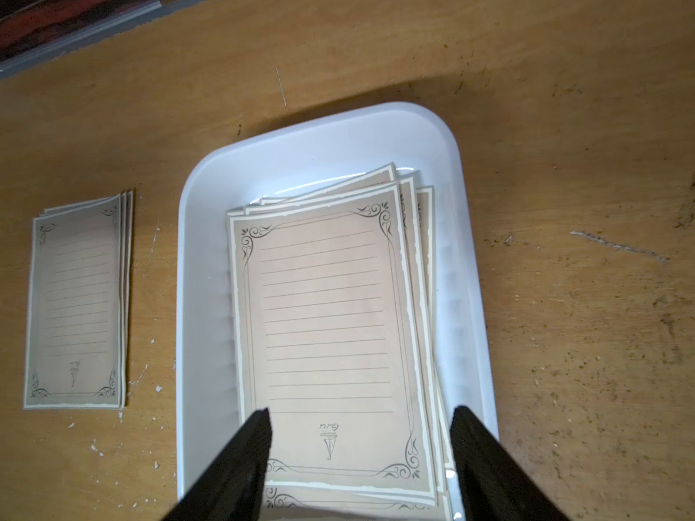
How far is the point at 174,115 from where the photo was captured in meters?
0.382

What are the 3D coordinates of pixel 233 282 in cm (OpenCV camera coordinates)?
(-11.8, 2.1, 30.8)

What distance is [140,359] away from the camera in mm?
363

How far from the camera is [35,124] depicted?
0.474 m

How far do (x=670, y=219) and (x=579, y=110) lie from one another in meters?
0.104

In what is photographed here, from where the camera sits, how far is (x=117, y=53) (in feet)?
1.406

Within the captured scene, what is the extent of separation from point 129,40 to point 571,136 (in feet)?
1.872

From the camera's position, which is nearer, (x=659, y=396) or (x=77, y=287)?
(x=659, y=396)

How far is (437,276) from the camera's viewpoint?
25.2cm

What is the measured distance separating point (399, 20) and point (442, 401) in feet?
1.132

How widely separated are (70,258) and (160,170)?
0.185 metres

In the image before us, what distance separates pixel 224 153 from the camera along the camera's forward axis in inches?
10.46

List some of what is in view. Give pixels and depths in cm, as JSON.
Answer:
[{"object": "long pale scratch", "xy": [617, 245], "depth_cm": 22.2}]

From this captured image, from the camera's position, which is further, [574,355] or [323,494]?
[323,494]

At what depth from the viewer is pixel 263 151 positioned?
263 millimetres

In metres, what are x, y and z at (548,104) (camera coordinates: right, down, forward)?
(0.173, -0.125, 0.246)

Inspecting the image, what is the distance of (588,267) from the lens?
8.93 inches
